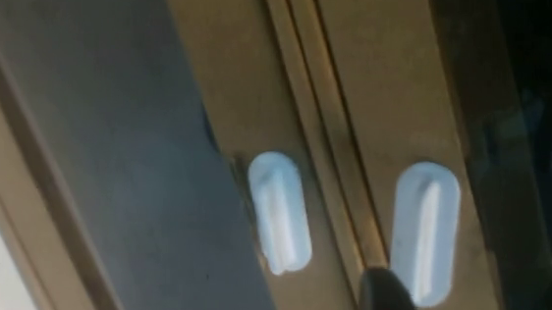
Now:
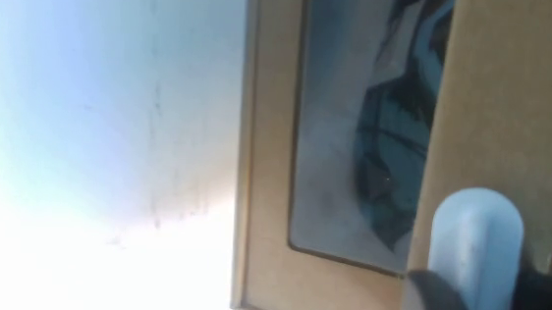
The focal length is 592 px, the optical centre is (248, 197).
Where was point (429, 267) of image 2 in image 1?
moved
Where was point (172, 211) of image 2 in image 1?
out of view
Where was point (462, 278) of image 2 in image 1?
moved
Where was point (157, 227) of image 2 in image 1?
out of view
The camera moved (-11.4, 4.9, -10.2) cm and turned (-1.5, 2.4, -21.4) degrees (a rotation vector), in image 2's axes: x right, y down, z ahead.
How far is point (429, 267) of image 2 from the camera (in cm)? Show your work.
Match in image 1: it moved, so can't triangulate
Depth by eye ≈ 11.4 cm
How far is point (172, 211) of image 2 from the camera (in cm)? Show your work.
Match in image 1: out of view, so can't triangulate
Depth by eye ≈ 29.0 cm
